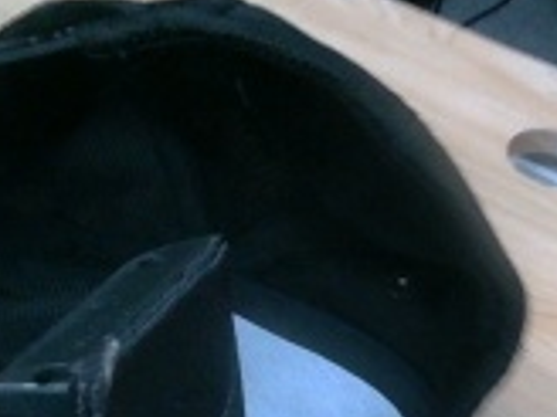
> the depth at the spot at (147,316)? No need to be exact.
8 centimetres
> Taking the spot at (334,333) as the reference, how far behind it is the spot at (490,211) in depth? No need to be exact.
11 centimetres
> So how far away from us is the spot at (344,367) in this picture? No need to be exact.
24 centimetres
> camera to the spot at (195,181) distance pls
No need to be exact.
25 centimetres
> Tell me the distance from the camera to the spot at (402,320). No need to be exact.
22 centimetres
